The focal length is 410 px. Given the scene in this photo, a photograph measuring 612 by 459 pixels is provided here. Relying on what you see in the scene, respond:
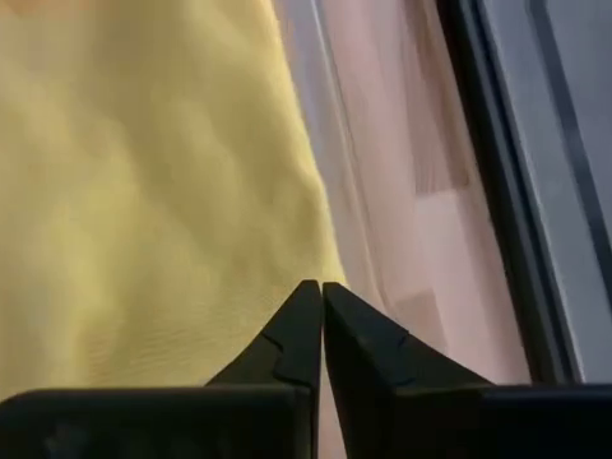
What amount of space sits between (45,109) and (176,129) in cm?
4.2

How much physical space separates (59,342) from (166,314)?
0.033 meters

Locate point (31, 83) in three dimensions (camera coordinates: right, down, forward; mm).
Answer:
(-90, -48, 132)

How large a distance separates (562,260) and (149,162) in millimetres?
273

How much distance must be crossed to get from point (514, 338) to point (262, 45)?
0.234m

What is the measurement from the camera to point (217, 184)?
0.143 m

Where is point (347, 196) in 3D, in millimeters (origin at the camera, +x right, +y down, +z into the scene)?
(23, -19, 239)

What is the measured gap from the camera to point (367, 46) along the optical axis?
0.820 feet

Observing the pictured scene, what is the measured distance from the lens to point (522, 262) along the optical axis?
26.0 cm

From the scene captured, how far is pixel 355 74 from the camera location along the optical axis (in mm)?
246

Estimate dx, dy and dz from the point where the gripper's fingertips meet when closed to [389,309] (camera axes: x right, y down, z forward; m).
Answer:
(0.041, 0.028, 0.133)

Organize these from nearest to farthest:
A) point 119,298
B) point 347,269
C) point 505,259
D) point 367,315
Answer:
point 367,315 < point 119,298 < point 347,269 < point 505,259

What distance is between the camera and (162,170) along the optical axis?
0.142 m

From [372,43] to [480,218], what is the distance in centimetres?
12.7

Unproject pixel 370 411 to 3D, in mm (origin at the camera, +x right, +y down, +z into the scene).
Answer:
(11, 31, 70)

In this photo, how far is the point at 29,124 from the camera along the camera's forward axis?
13.1 centimetres

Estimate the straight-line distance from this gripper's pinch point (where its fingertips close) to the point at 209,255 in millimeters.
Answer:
53

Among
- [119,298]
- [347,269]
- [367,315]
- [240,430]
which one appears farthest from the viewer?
[347,269]

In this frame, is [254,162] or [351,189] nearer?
[254,162]

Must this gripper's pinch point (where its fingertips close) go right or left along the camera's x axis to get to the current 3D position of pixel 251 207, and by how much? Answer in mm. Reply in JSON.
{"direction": "left", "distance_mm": 26}

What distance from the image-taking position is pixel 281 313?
0.084m

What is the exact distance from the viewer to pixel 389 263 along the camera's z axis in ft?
0.802

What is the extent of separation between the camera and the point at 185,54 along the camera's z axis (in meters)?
0.142

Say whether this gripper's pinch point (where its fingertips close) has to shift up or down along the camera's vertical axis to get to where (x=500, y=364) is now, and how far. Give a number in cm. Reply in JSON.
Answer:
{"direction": "down", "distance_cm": 6.6}

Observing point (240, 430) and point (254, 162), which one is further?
point (254, 162)

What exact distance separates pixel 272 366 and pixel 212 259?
85 millimetres

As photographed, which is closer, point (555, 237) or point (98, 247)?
point (98, 247)
